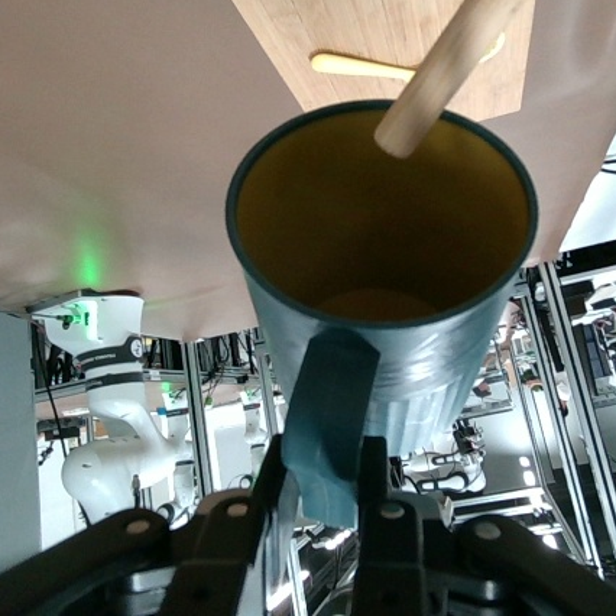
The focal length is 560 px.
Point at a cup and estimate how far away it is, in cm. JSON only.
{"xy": [382, 261], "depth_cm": 21.4}
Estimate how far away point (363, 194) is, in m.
0.192
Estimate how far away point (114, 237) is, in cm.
86.1
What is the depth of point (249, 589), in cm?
9.3
